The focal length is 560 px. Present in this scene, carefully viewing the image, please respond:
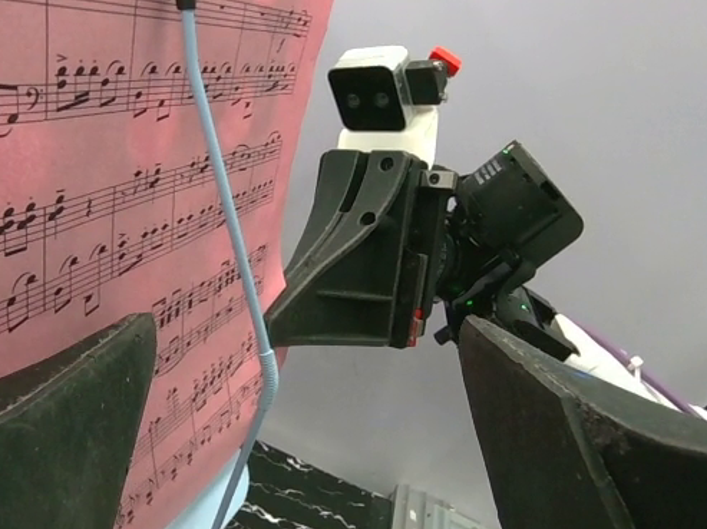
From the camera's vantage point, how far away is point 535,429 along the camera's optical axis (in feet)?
0.337

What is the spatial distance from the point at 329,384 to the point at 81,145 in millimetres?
736

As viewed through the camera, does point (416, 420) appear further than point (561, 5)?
Yes

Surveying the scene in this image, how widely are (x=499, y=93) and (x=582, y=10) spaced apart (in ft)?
0.357

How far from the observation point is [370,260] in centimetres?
28.5

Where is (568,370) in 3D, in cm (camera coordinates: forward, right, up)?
(10.7, 4.0, -2.0)

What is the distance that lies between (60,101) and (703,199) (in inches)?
27.43

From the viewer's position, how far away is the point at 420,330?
0.296 meters

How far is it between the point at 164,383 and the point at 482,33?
53.2cm

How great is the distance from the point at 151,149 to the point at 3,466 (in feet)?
0.276

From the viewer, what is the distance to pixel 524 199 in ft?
1.115

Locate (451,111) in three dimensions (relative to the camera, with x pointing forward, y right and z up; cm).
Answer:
(63.0, 10.7, 17.0)

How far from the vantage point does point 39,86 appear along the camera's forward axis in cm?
9.7

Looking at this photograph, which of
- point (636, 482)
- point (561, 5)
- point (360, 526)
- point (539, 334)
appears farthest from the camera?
point (360, 526)

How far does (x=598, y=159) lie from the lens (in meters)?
0.634

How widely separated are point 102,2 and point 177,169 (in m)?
0.051

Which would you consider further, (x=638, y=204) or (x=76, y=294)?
(x=638, y=204)

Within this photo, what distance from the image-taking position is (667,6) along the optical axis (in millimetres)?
563

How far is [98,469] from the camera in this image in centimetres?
10.7

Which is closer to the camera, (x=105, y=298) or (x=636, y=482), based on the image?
(x=636, y=482)

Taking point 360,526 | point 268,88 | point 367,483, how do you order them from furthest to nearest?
point 367,483, point 360,526, point 268,88

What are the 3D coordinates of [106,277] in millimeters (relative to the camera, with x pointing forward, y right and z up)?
(135, -61, -3)

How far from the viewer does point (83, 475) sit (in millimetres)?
100
